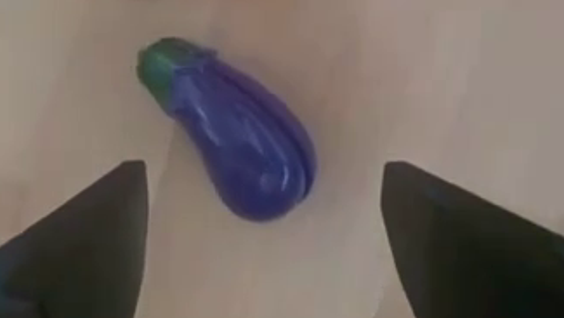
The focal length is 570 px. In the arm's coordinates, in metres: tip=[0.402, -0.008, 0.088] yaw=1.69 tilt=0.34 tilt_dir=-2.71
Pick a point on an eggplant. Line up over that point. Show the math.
Eggplant: at (250, 138)
Spot straight below the gripper: (260, 148)
Gap right in the picture: about -0.003 m
Gap up in the picture: about 0.003 m
Picture right, in the arm's axes = (cos(yaw), sin(yaw)) = (cos(1.69), sin(1.69)) = (-0.119, 0.993)
Picture up, in the arm's axes = (-sin(yaw), cos(yaw)) = (-0.993, -0.119)
Move = gap right * picture right + gap up * picture up = -0.003 * (-0.119, 0.993) + 0.003 * (-0.993, -0.119) = (-0.003, -0.003) m
New position = tip + move = (0.402, -0.008) + (-0.003, -0.003) = (0.399, -0.011) m
Length of the move = sqrt((-0.003)^2 + (-0.003)^2) = 0.004 m
Lined up before the move (within 0.02 m)? 0.004 < 0.02, so yes
